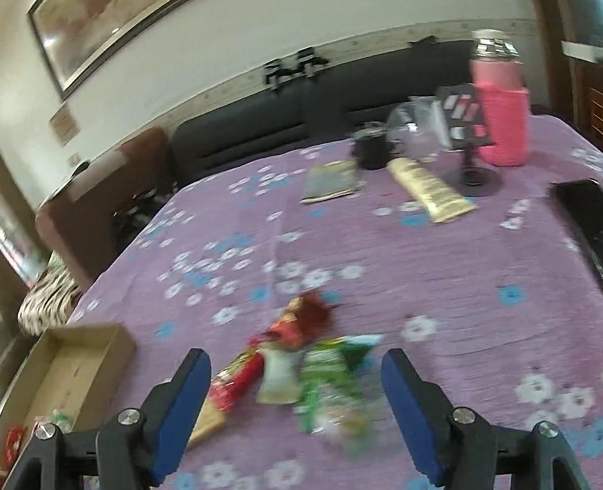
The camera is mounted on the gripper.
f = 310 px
Prompt: How far is point (93, 390) from where the picture was taken in cm? A rough figure will do. Digits only.
Response: 23

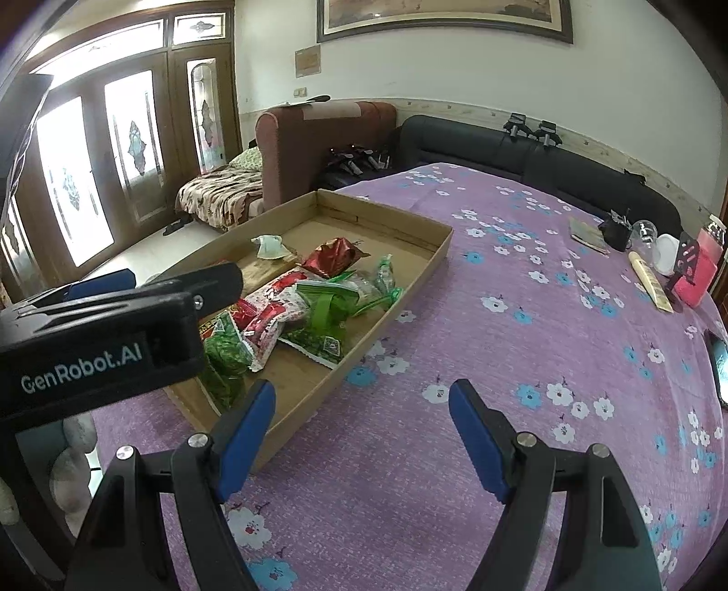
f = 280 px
Prompt: How far is point (523, 309) from where the picture was taken in cm? A rough figure will do. Digits only.
Response: 25

